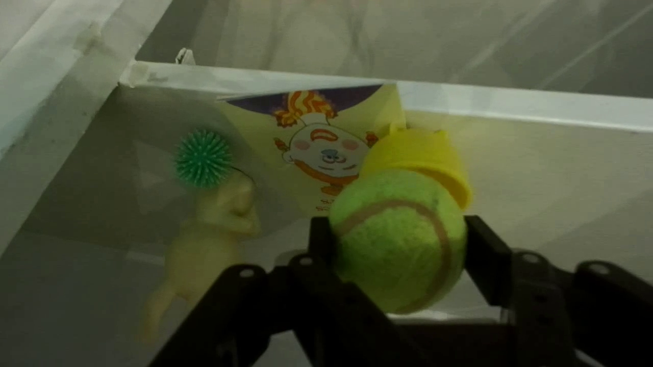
From where the camera sits, does the clown-face card located at (326,148) lie nearer than the surface at (201,334)?
A. No
B. Yes

A. No

From where the camera sits, does the yellow-green tennis ball located at (398,250) lie nearer than the green spiky ball located at (203,158)?
A. Yes
B. No

A. Yes

From where the camera sits, does the surface at (582,83) lie nearer than the surface at (629,134)?
A. No
B. Yes

A. No

From where the camera sits, does the surface at (318,253) lie nearer than the surface at (248,66)?
A. Yes
B. No

A. Yes

Work out how far the green spiky ball located at (203,158) is from the clown-face card located at (326,148).
A. 12 cm
B. 8 cm
C. 5 cm
D. 4 cm

B. 8 cm

How far back from the lens is the surface at (413,127)?
A. 20 cm
B. 81 cm
C. 40 cm
D. 163 cm

A. 20 cm

